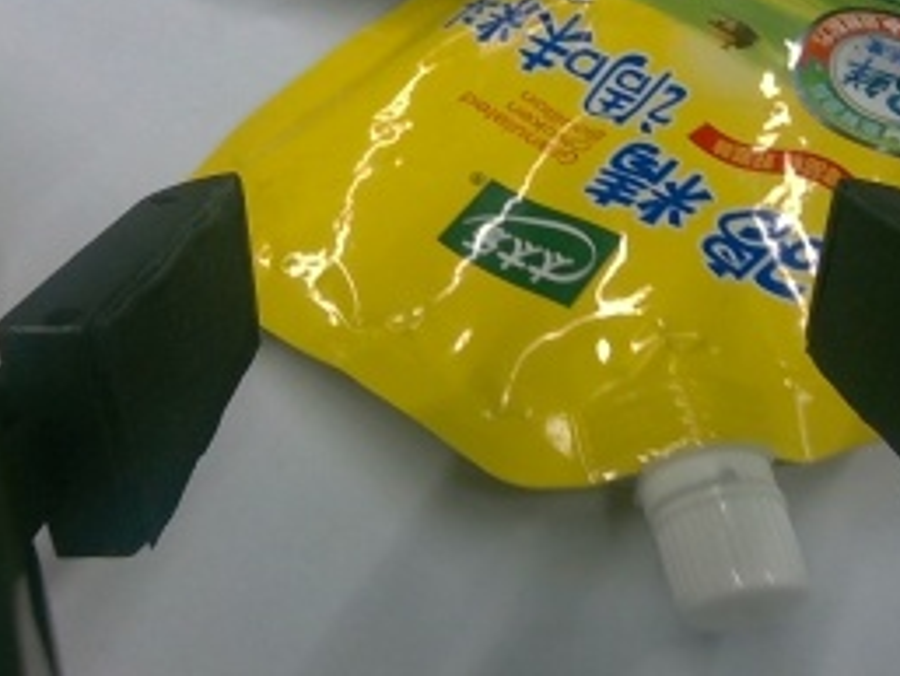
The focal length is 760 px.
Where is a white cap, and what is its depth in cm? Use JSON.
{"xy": [712, 495], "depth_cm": 11.0}
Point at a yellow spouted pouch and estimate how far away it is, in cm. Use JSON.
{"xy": [544, 169], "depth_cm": 16.1}
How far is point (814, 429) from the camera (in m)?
0.129
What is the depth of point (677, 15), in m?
0.177
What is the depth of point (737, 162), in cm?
16.2
